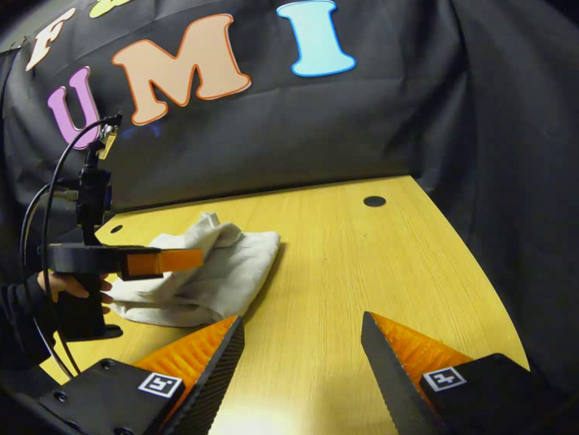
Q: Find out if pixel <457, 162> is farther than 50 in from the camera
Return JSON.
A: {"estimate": false}
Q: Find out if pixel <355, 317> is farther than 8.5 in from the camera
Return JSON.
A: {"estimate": true}
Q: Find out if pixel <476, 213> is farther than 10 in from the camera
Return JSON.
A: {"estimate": true}
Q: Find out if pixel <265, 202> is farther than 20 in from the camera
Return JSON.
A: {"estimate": true}
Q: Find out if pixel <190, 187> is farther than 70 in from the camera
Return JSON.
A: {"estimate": false}
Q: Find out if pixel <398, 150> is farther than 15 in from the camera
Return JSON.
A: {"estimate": true}
